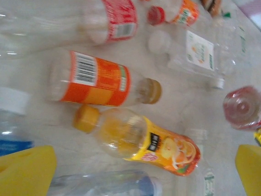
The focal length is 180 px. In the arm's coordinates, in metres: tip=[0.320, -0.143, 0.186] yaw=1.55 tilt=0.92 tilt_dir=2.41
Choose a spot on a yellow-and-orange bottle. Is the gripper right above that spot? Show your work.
Yellow-and-orange bottle: pixel (146, 143)
Spot straight below the gripper: (55, 136)
Error right in the picture ≈ 0.091 m
Error up in the picture ≈ -0.010 m
Picture right, in the arm's axes = (cos(yaw), sin(yaw)) = (cos(1.55), sin(1.55)) = (0.021, 1.000)
Picture up, in the arm's axes = (-sin(yaw), cos(yaw)) = (-1.000, 0.021)
Move = error right * picture right + error up * picture up = 0.091 * (0.021, 1.000) + (-0.010) * (-1.000, 0.021) = (0.012, 0.091) m
New position = tip + move = (0.320, -0.143) + (0.012, 0.091) = (0.332, -0.052) m
Distance to move = sqrt(0.012^2 + 0.091^2) = 0.092 m
Lined up (within 0.02 m)? 0.092 >= 0.02, so no
